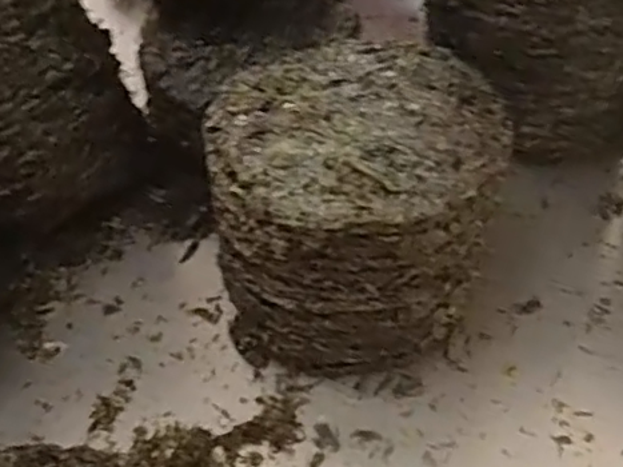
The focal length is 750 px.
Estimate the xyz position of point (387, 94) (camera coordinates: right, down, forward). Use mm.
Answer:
(53, -96, 514)

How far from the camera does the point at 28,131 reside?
1.965ft

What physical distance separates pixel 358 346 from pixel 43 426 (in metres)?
0.236

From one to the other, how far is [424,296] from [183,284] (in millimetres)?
223

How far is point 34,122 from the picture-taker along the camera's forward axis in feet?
1.966

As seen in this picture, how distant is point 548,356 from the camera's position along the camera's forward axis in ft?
1.794

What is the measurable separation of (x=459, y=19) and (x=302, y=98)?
0.553 ft

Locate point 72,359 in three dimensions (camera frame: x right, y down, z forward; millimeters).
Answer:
(-184, 98, 589)

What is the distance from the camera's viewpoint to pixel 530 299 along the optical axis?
0.583m

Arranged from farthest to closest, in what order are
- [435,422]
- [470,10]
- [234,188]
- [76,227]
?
[76,227], [470,10], [435,422], [234,188]

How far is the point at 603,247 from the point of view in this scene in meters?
0.609

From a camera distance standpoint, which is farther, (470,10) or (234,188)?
(470,10)

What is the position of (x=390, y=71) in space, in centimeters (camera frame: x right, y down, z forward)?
(5.6, -11.6, 53.1)

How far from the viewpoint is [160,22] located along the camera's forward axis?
69.2 centimetres

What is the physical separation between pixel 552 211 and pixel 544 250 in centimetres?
4.7

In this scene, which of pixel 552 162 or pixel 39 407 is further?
pixel 552 162

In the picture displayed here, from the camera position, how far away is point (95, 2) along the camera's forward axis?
3.211 feet

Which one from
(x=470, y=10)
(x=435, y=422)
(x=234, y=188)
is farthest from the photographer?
(x=470, y=10)

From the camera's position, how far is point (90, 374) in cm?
57.5

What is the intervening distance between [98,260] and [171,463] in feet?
0.695

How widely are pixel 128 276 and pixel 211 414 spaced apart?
0.159 m

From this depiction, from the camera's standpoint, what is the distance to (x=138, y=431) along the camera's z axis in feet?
1.766

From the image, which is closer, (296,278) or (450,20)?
(296,278)
